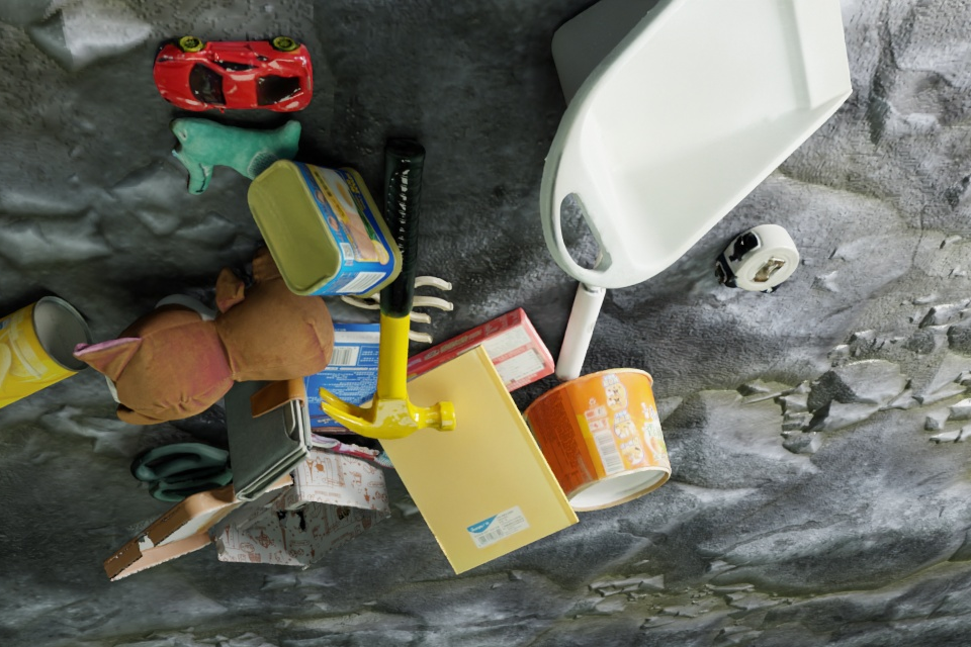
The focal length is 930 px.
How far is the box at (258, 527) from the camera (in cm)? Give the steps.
Edge pixels: (108, 578), (373, 451)
Physical size parallel to the image plane ≈ 31.2 cm
Size in pixels = √((373 - 108)² + (578 - 451)²) = 294 px
Depth = focal length · physical size / size in pixels = 930 · 31.2 / 294 = 98.7 cm
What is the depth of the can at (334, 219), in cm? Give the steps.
Edge pixels: (287, 159), (355, 295)
Physical size parallel to the image plane ≈ 11.4 cm
Size in pixels = √((355 - 287)² + (295 - 159)²) = 152 px
Depth = focal length · physical size / size in pixels = 930 · 11.4 / 152 = 69.8 cm
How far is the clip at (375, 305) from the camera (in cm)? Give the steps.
Edge pixels: (345, 302), (452, 302)
Physical size parallel to the image plane ≈ 9.8 cm
Size in pixels = 452 - 345 = 107 px
Depth = focal length · physical size / size in pixels = 930 · 9.8 / 107 = 85.2 cm
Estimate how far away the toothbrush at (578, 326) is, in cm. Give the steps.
Edge pixels: (593, 285), (565, 381)
Physical size parallel to the image plane ≈ 9.8 cm
Size in pixels = √((593 - 565)² + (381 - 285)²) = 100 px
Depth = focal length · physical size / size in pixels = 930 · 9.8 / 100 = 91.1 cm
